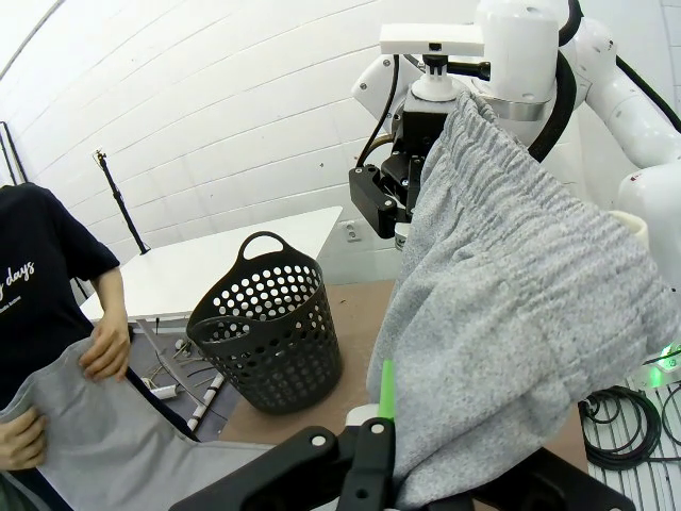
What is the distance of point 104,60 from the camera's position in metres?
1.816

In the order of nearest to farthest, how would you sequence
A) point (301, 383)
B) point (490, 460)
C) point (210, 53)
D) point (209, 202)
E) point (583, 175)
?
point (490, 460) → point (301, 383) → point (583, 175) → point (210, 53) → point (209, 202)

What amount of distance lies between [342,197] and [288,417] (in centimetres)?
143.6

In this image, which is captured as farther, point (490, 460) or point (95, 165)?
point (95, 165)

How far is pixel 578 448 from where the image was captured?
0.397m

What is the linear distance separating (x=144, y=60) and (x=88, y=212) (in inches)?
51.33

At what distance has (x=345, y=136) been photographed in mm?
1791

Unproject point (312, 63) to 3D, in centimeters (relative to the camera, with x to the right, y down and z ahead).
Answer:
(-12.9, -93.5, 166.7)

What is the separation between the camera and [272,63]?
1697mm

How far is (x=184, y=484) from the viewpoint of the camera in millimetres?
511

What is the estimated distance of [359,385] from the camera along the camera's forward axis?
63.8 centimetres

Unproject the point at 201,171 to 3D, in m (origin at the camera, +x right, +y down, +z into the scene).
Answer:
(-0.789, -0.505, 2.072)

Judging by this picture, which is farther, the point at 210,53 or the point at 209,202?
the point at 209,202

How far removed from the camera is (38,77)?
1.946 metres

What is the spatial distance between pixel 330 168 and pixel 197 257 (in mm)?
800

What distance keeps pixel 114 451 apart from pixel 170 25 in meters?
2.038

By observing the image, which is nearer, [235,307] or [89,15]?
[235,307]

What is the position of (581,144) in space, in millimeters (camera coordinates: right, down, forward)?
(1051, -503, 1390)

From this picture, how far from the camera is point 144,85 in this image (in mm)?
1870

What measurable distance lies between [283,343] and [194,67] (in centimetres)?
182.3

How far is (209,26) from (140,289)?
4.405ft

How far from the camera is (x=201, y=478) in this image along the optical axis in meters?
0.527

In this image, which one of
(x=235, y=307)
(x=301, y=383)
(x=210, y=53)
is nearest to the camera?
(x=301, y=383)
